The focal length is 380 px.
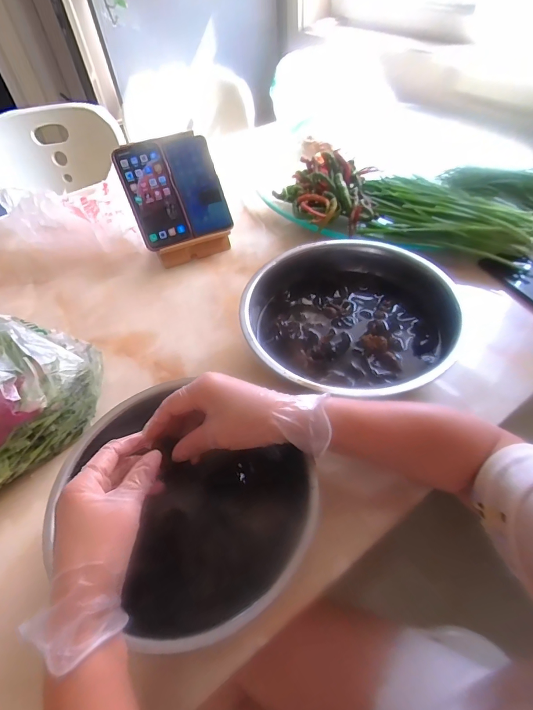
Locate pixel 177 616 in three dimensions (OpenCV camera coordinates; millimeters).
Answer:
(-70, 207, 299)

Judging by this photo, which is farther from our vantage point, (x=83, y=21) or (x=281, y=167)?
(x=83, y=21)

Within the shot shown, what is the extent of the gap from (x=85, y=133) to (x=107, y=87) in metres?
0.182

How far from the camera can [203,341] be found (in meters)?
0.537

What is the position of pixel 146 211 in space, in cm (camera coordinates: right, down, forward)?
(-19.8, -23.7, 62.3)

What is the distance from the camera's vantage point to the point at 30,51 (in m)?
1.466

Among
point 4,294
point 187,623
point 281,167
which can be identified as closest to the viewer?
point 187,623

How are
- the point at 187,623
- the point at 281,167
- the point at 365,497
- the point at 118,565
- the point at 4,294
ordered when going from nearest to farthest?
the point at 118,565, the point at 187,623, the point at 365,497, the point at 4,294, the point at 281,167

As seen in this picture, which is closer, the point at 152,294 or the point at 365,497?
the point at 365,497

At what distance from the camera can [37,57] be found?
148.9 centimetres

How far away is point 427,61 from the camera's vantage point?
1010 millimetres

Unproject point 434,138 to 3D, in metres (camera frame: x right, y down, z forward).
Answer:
(0.468, -0.602, 1.053)

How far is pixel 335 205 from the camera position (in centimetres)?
63.6

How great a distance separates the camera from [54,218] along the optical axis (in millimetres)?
636

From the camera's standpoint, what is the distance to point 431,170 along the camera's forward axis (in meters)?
1.110

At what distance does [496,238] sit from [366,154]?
2.854 feet

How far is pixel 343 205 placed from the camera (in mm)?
656

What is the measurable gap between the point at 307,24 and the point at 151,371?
4.718 ft

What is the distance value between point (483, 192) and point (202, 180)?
1.688ft

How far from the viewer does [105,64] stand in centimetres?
111.7

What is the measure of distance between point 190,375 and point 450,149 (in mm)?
964

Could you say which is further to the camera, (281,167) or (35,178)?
(35,178)

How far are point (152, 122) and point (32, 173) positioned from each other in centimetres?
45.0
